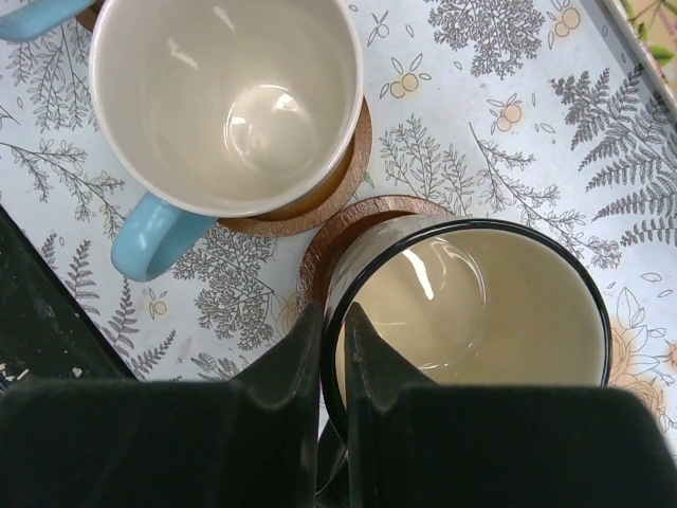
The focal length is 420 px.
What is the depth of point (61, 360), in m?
0.249
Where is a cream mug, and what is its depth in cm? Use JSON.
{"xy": [229, 100], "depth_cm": 21.3}
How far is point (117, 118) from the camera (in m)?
0.128
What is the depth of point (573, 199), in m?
0.240
